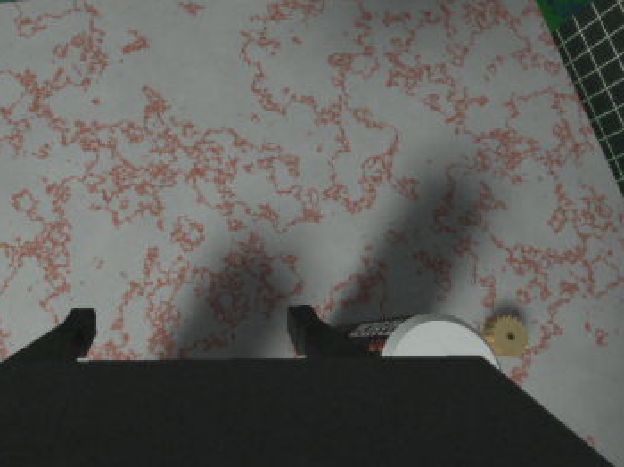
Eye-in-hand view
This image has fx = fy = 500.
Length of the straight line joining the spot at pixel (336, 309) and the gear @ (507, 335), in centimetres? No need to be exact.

The vector from the spot at pixel (336, 309) to the gear @ (507, 335) has a length of 13cm.

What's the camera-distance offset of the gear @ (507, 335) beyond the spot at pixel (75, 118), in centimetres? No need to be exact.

The front-to-back separation from the spot at pixel (75, 118) back to the gear @ (507, 335) is 6cm.

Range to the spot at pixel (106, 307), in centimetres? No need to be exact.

The picture puts the spot at pixel (106, 307) at a depth of 34cm.

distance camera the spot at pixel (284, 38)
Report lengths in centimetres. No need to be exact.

Measured from the camera, the spot at pixel (284, 38) is 44cm away.

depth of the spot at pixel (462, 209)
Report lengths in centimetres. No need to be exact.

The distance from the camera to the spot at pixel (462, 209) comes out to 45cm.

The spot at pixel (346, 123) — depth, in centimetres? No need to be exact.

The distance from the camera to the spot at pixel (346, 123) comes out to 43cm.

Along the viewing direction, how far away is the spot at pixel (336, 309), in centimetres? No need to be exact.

The spot at pixel (336, 309) has a depth from the camera of 39cm.

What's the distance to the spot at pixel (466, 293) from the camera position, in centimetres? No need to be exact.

The picture puts the spot at pixel (466, 293) at a depth of 43cm.

